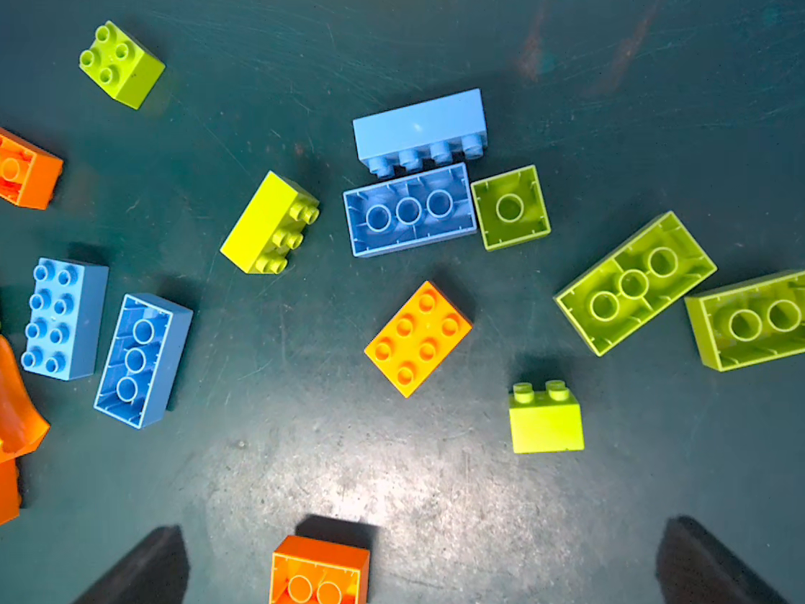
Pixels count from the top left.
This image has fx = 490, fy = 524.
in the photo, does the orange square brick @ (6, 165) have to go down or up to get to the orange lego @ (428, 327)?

down

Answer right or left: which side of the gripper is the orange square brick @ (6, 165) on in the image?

left

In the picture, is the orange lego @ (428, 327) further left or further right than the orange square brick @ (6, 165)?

right

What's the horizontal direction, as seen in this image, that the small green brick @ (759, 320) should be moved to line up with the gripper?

left

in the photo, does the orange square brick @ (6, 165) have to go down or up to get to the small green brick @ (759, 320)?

down

